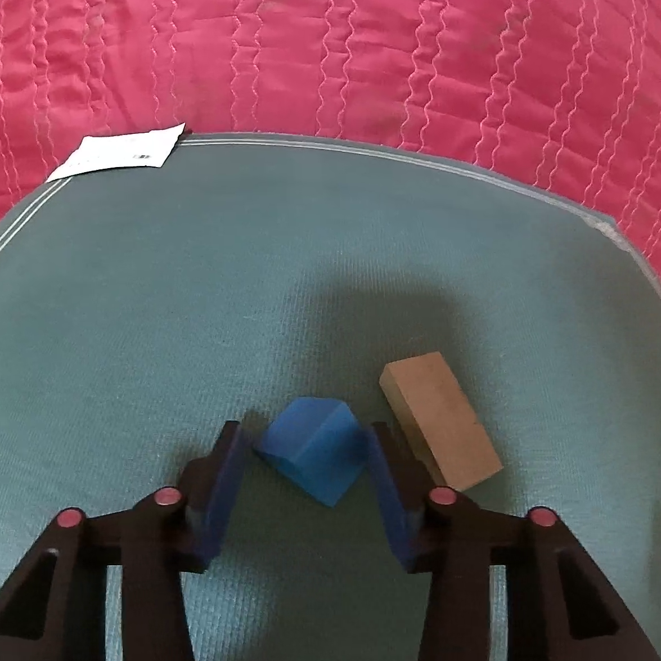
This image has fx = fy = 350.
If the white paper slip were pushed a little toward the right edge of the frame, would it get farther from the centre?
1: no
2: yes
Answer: 1
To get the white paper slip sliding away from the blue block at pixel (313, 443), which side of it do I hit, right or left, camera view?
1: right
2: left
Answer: 1
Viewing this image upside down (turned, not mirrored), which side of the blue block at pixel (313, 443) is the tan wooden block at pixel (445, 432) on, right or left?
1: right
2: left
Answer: 2
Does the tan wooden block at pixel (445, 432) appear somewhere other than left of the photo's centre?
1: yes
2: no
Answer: 1
